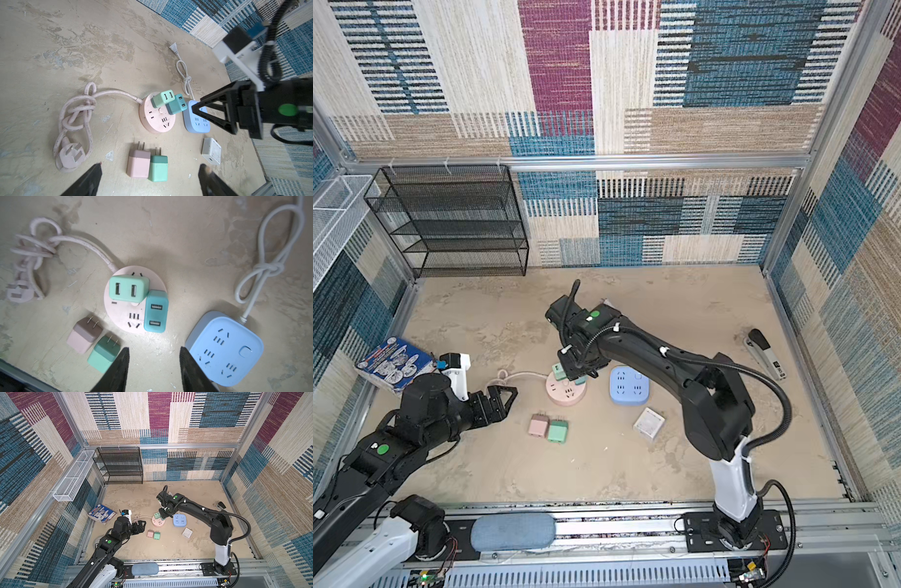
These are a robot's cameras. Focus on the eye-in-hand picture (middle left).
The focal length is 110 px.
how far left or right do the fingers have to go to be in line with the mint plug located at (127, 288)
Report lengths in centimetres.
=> Seen from the wrist camera, the mint plug located at (127, 288) is offset from the fingertips by 2.9 cm to the left.
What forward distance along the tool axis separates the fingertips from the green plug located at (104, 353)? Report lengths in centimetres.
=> The remaining forward travel before the fingers are even with the green plug located at (104, 353) is 6.6 cm.
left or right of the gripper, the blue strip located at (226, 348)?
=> Measured against the claw, the blue strip located at (226, 348) lies right.
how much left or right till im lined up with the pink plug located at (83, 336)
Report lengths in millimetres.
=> The lateral shift required before the jaws line up with the pink plug located at (83, 336) is 119 mm to the left.
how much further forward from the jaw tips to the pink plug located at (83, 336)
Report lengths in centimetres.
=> The approach-axis offset between the TCP and the pink plug located at (83, 336) is 7.6 cm.
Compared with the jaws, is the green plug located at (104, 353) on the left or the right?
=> Horizontally, the green plug located at (104, 353) is offset from the gripper to the left.
